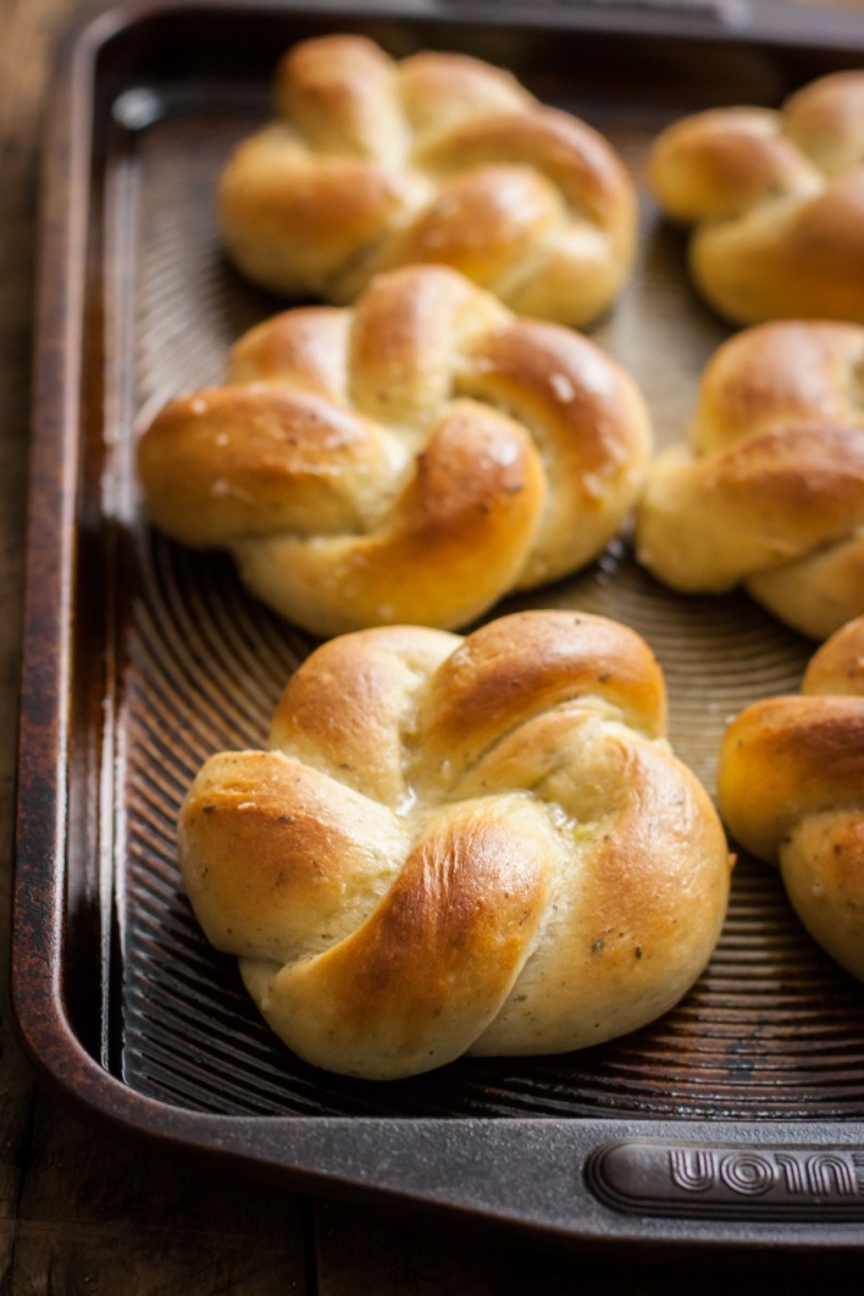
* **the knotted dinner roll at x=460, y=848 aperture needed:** 90 mm.
